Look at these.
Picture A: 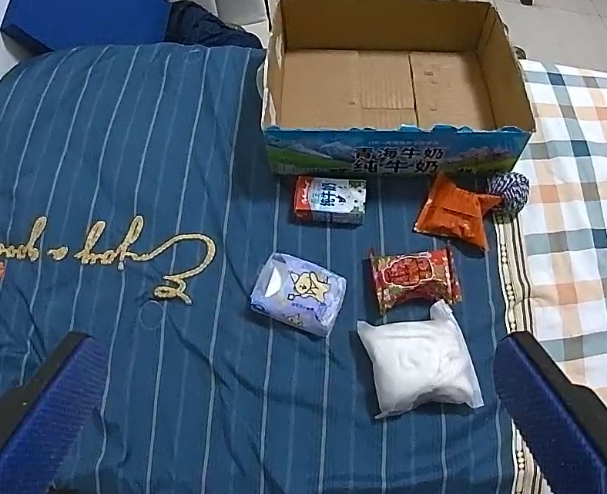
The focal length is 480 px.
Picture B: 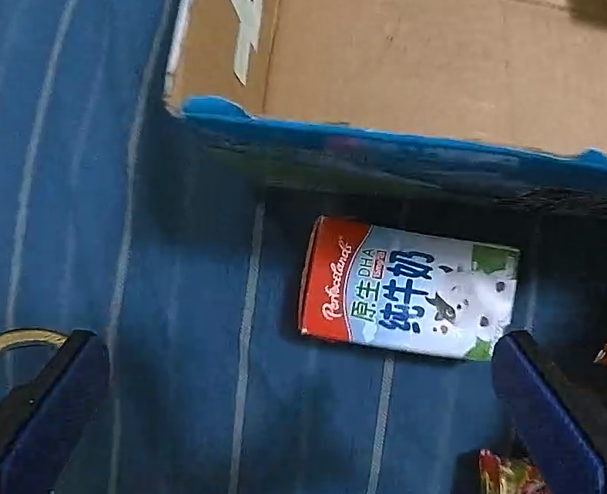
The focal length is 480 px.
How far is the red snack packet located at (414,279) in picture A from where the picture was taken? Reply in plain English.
It's 527 mm away.
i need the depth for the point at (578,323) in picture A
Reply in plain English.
Close to 527 mm.
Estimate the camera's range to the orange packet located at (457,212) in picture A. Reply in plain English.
The orange packet located at (457,212) in picture A sits about 568 mm away.
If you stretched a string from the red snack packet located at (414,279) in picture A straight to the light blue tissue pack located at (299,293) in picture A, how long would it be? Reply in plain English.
Somewhere around 131 mm.
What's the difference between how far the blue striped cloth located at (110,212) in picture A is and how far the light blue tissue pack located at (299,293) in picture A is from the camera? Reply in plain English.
80 mm behind.
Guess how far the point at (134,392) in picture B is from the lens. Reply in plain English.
204 mm from the camera.
